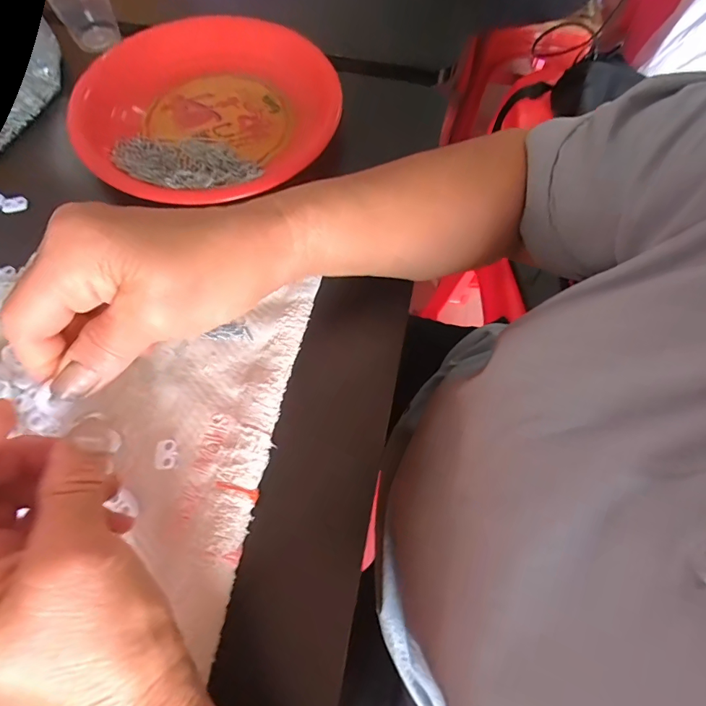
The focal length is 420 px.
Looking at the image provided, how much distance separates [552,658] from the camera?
172 millimetres

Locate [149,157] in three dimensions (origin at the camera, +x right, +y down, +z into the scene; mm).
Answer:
(-173, -167, 362)

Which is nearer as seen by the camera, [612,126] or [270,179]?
[612,126]

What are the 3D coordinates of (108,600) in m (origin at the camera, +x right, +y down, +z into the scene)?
(-0.087, 0.087, 0.149)

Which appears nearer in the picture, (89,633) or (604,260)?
(89,633)

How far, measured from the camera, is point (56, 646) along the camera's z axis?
0.139m

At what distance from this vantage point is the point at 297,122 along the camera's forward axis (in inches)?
15.21

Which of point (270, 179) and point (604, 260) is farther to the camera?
point (270, 179)

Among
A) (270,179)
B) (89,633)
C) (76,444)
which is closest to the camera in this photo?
(89,633)

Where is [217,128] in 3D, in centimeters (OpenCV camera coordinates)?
(-12.3, -20.2, 38.2)

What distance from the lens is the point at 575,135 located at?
0.839 ft

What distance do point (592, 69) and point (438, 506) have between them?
77.8 centimetres

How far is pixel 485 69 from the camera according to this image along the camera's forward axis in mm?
1087

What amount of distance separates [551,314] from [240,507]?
0.722ft

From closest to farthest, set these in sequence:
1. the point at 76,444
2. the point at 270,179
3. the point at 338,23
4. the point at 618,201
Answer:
the point at 76,444 → the point at 618,201 → the point at 270,179 → the point at 338,23

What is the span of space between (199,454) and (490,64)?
121.5 centimetres

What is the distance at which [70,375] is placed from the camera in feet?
0.617

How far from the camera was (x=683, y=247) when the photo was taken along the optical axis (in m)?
0.191

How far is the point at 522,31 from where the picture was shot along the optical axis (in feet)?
3.082

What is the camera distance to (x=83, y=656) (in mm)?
142

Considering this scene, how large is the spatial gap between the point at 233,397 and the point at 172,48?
1.263 ft

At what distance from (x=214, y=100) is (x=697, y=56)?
4.420ft

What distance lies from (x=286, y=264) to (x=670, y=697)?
0.726ft
